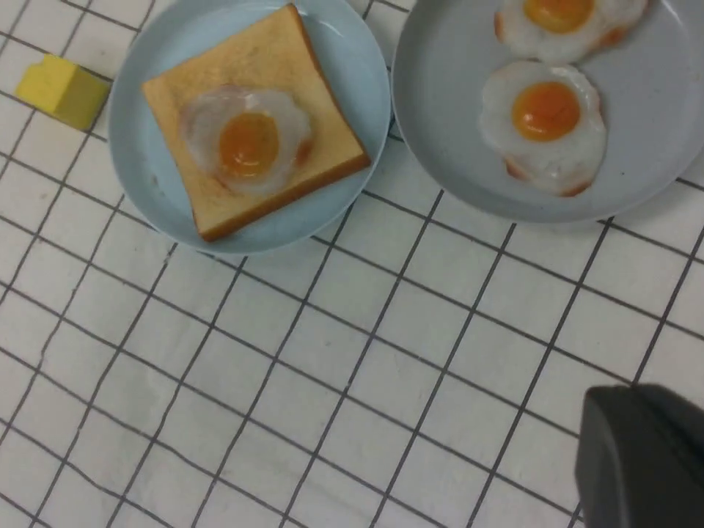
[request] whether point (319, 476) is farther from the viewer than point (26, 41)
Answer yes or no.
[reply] No
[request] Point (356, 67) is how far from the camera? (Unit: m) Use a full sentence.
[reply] Seen from the camera, point (356, 67) lies at a depth of 0.430 meters.
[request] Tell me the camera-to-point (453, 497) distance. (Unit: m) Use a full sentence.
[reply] Point (453, 497) lies at roughly 0.375 meters from the camera.
